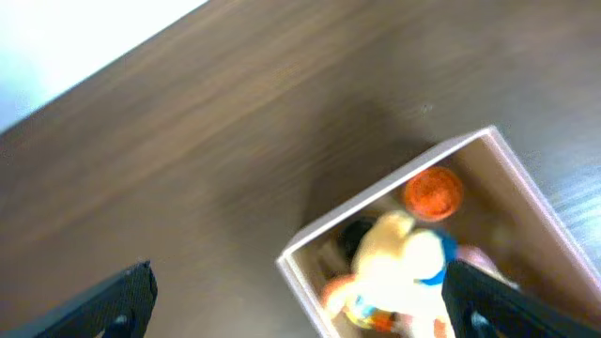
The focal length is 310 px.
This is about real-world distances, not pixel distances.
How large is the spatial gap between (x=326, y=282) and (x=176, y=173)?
21.4 centimetres

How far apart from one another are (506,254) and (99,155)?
477mm

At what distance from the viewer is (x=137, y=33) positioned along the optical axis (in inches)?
14.04

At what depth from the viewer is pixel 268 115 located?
349 millimetres

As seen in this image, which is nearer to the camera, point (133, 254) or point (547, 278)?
point (547, 278)

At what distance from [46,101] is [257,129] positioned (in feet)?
0.917

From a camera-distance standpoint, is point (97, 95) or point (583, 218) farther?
point (97, 95)

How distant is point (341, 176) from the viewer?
336 millimetres

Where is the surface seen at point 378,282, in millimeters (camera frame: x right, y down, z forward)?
(63, 92, 248)

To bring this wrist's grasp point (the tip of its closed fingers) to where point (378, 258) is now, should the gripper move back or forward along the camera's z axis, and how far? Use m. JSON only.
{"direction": "forward", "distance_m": 0.150}

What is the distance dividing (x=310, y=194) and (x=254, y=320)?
15.5 cm

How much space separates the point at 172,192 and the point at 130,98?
5.07 inches

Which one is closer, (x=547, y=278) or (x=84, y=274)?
(x=547, y=278)

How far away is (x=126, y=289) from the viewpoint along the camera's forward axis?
3.15 inches

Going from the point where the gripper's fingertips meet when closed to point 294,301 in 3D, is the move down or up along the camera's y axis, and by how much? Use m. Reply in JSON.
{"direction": "down", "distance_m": 0.113}

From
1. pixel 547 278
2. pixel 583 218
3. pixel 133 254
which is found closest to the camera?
pixel 547 278

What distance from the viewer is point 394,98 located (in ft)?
1.089

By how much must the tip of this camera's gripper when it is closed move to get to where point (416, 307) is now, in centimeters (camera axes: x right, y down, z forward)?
(9.4, 7.8, 15.0)

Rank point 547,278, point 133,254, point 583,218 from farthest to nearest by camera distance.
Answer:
1. point 133,254
2. point 583,218
3. point 547,278

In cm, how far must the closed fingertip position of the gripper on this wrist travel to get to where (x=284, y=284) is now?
26.3

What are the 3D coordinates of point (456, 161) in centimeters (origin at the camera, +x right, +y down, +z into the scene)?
(16.4, -0.9, 32.1)

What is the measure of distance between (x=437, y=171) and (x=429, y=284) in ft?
0.435

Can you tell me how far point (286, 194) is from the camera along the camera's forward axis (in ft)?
1.125

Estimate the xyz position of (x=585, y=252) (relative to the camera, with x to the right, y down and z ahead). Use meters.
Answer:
(0.284, 0.083, 0.302)

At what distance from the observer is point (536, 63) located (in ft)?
1.033

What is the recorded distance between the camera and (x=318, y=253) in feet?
1.101

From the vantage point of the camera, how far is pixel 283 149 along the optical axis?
345mm
